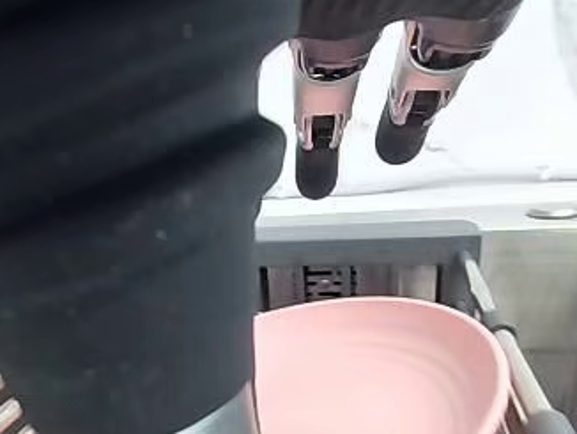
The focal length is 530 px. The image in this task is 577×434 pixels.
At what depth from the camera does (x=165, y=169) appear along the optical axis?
0.158 ft

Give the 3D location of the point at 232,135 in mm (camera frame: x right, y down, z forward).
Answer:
(-5, -7, 46)

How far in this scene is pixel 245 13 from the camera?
3.8 centimetres

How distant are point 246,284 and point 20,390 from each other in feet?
0.092

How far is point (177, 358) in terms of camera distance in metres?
0.054

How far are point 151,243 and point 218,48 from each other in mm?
18

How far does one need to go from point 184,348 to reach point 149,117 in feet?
0.076

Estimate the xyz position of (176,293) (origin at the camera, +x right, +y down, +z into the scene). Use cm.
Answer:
(-1.1, 0.7, 5.2)

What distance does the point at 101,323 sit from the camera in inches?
1.94

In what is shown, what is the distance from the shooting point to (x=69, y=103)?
0.141 ft

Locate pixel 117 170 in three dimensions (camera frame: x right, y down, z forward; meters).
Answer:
(-0.015, -0.004, 0.047)

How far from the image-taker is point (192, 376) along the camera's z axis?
0.182 feet

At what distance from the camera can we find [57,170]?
0.045 metres

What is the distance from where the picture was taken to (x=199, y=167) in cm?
5.0

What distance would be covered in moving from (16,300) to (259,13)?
3.2 centimetres

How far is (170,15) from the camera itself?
4.5cm

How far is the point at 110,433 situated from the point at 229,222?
0.087 feet
